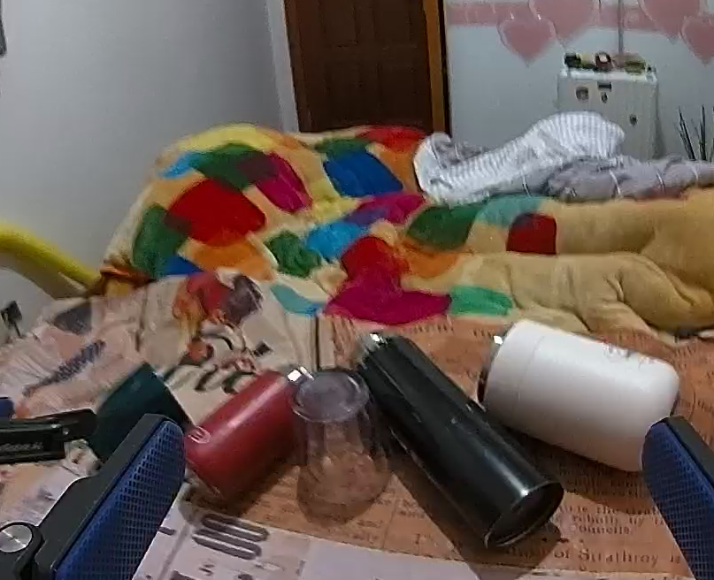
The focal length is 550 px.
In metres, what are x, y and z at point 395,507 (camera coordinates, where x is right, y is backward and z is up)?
(0.026, -0.374, -0.157)

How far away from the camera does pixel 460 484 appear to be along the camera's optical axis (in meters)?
0.327

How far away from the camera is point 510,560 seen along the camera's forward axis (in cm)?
31.9

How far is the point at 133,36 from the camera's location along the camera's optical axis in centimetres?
178.0

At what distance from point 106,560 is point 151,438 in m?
0.030

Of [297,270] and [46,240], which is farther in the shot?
[46,240]

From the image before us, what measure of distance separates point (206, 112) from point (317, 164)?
145.5cm

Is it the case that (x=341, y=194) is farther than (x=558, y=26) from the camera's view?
No

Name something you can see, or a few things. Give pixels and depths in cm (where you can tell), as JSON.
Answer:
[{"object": "clear glass", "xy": [337, 451]}, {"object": "black flask", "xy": [462, 446], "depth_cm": 33.9}, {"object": "white flask", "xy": [579, 406], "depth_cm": 34.3}, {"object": "red flask", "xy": [241, 433], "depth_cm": 39.0}, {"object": "green cup", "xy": [134, 398], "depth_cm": 42.6}, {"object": "colourful quilt", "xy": [513, 250], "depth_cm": 82.9}]

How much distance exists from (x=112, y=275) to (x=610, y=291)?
0.881 metres

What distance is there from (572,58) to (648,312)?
1.463 meters

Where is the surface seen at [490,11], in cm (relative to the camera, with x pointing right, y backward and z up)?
(51.0, -191.8, 110.0)

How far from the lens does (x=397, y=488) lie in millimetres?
389

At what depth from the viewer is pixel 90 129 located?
164.9 centimetres

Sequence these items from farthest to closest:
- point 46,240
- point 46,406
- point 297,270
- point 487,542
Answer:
1. point 46,240
2. point 297,270
3. point 46,406
4. point 487,542

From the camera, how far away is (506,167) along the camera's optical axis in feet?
3.382

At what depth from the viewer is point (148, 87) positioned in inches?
75.37

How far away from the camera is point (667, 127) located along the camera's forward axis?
1.881 meters
